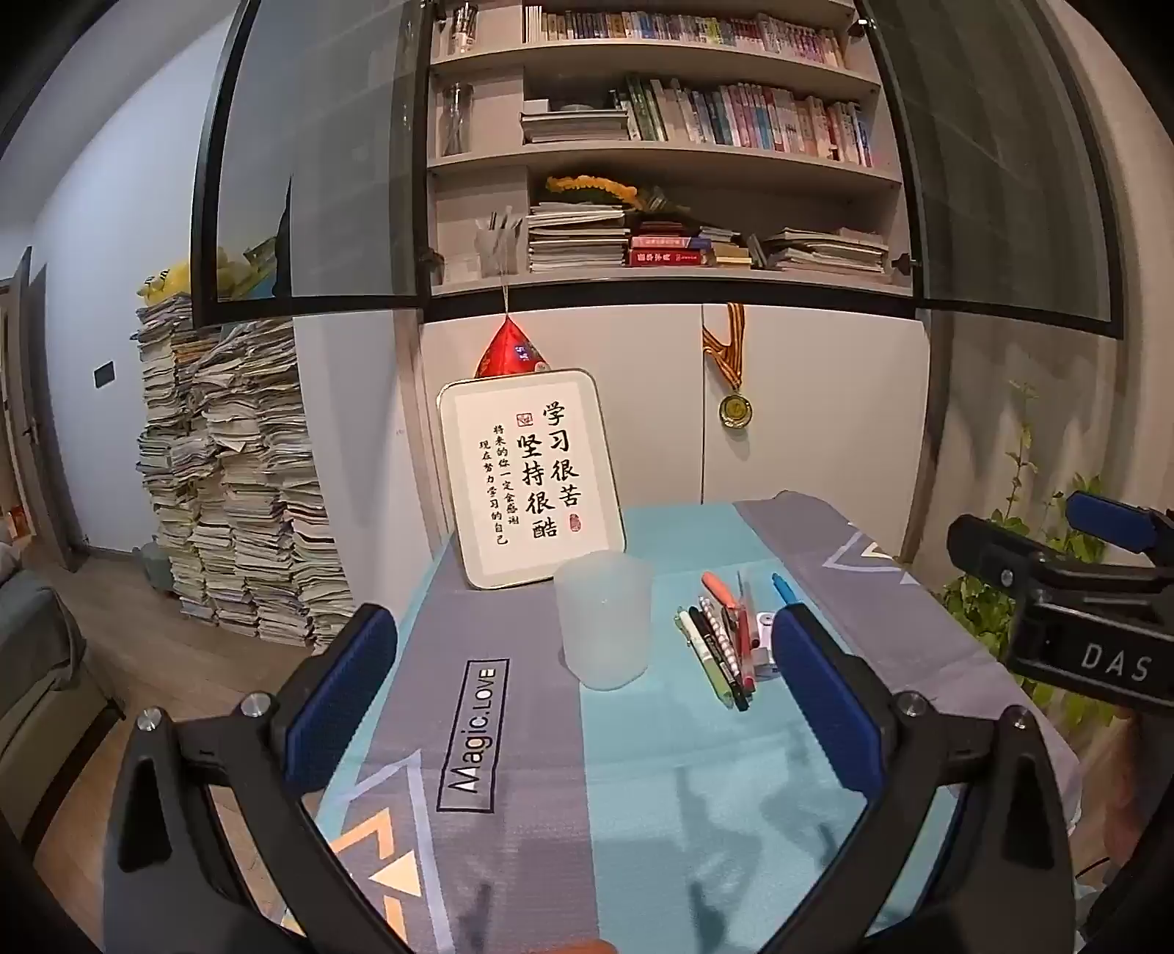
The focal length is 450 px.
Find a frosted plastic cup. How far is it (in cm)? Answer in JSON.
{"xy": [596, 647], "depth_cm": 32.2}
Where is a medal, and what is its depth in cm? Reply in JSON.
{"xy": [735, 412], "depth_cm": 79.2}
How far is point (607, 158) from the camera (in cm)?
72.0
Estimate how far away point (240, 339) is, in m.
0.80
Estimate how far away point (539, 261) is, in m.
0.78
